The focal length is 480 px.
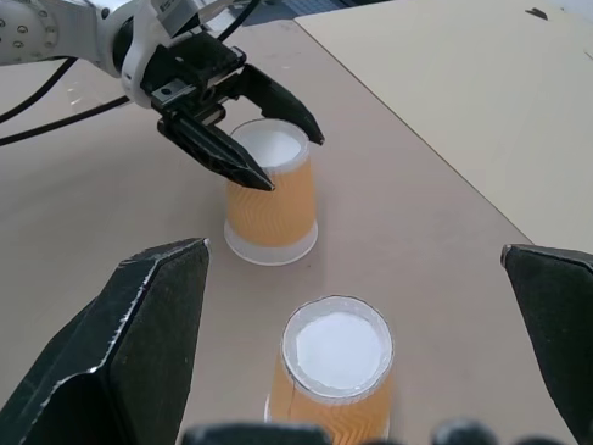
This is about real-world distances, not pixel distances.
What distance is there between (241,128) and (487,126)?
30.2 centimetres

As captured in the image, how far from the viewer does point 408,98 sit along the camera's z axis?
1.745 feet

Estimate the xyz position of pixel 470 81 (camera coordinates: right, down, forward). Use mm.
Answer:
(209, -170, 567)

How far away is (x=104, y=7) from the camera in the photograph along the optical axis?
0.985ft

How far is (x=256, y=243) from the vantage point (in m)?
0.343

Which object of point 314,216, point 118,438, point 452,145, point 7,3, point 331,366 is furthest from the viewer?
point 452,145

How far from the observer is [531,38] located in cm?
66.8

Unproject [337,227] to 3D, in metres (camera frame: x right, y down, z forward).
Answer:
(0.034, 0.004, 0.386)

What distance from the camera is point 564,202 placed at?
0.417 metres

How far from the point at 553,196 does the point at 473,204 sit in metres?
0.080

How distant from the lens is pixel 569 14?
0.687 metres

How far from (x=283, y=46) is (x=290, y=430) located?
1.966 feet

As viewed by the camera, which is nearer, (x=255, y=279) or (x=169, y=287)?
(x=169, y=287)

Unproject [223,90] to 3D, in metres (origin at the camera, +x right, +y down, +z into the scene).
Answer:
(-0.049, -0.090, 0.332)

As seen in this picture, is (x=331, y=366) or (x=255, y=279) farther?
(x=255, y=279)

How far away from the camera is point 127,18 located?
306mm

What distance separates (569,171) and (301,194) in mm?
291

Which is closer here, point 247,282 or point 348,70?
point 247,282

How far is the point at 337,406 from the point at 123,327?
0.523ft

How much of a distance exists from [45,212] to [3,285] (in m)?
0.068

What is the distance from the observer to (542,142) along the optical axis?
483 mm

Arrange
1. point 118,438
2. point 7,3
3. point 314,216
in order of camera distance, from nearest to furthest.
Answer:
point 118,438 → point 7,3 → point 314,216

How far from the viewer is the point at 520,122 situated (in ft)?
1.667
